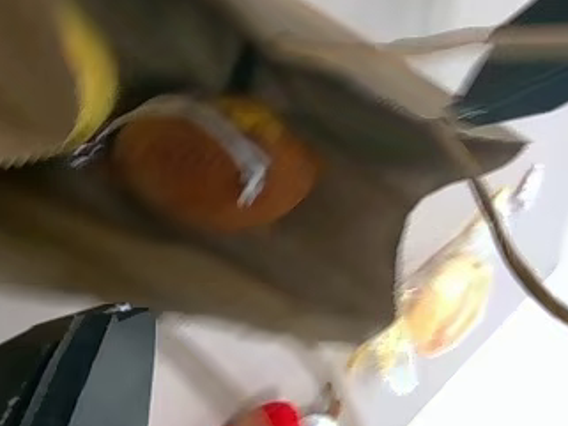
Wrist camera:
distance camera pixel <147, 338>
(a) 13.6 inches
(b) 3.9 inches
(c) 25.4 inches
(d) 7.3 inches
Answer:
b
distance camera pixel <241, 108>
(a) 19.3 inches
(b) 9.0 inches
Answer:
b
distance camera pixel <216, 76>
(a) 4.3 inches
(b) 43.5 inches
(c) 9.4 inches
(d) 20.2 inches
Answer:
c
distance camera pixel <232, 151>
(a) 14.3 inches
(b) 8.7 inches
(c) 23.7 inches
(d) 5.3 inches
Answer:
b
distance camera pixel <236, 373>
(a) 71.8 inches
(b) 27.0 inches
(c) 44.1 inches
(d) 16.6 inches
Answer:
d
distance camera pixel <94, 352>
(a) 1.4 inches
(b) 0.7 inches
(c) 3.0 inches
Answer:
c
